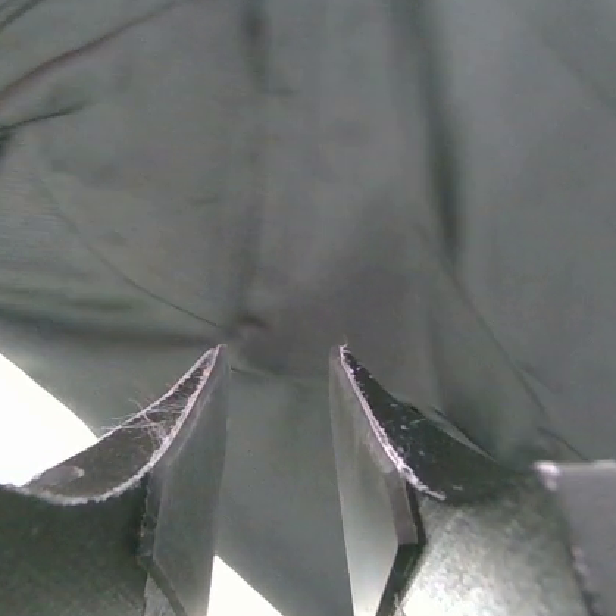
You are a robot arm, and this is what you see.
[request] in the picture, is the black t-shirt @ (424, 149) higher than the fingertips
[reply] yes
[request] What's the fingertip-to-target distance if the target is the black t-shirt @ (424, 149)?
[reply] roughly 8.9 centimeters
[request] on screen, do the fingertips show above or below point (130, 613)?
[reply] above
